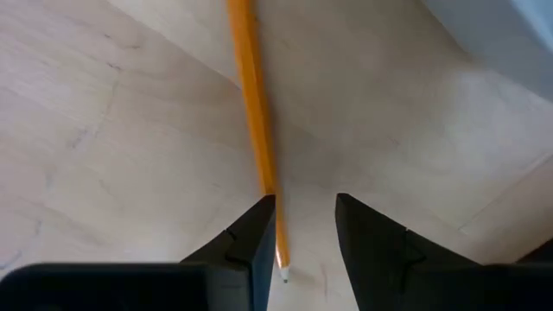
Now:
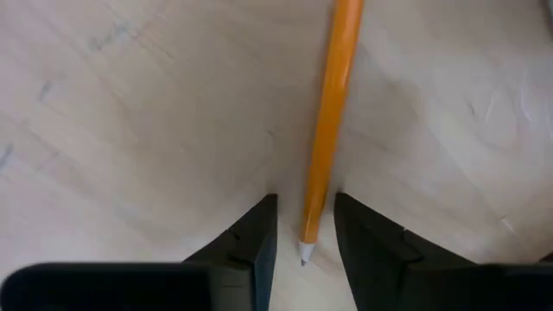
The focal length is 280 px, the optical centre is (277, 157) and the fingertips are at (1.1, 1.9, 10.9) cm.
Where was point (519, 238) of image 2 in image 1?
[484, 244]
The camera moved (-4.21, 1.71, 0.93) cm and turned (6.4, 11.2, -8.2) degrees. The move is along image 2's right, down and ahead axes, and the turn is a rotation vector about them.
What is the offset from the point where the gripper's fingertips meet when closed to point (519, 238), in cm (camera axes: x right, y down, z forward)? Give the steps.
In image 1: (484, 244)
Lens distortion: small
With the camera's turn undone = (484, 244) rotated by (-6.4, -11.2, 8.2) degrees = (401, 291)
Disparity in x = 401 − 519 = -118 px
Pixels from centre = 401 − 277 = 124 px
Depth = (focal length × move right − pixels from centre × move ahead) / disparity = (280 × (-4.21) − 124 × 0.93) / (-118) = (-1178.8 − 115.32) / (-118) = -1294.12 / (-118) = 11.0 cm
Right of the camera ≈ 9.6 cm
Down from the camera ≈ 3.3 cm
From the fingertips = (right, down, depth) − fingertips = (9.6, 3.3, 11.0) − (1.1, 1.9, 10.9) = (8.5, 1.4, 0.1) cm
Between the fingers? no
